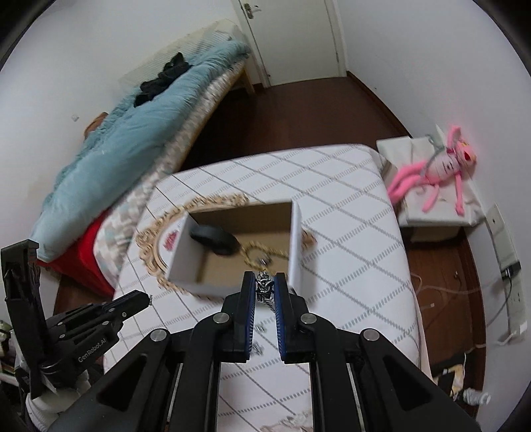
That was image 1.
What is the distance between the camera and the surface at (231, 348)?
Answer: 62mm
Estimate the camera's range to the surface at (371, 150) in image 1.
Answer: 396mm
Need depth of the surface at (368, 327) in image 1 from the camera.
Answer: 218mm
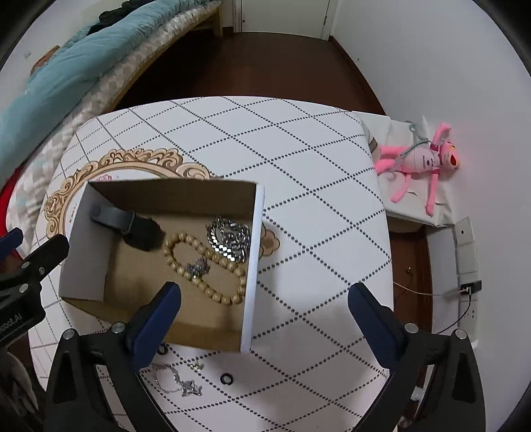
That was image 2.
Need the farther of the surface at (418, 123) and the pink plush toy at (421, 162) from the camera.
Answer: The surface at (418, 123)
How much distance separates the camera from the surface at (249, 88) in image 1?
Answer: 1803mm
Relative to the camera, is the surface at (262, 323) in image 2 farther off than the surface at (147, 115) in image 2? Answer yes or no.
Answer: No
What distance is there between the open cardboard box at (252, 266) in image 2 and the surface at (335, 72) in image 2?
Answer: 1546mm
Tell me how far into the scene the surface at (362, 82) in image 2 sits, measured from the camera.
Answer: 991mm
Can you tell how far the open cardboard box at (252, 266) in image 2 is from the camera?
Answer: 128mm
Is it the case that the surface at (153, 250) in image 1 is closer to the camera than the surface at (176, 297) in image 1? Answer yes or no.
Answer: No
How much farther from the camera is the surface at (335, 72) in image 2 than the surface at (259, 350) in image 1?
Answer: 837mm
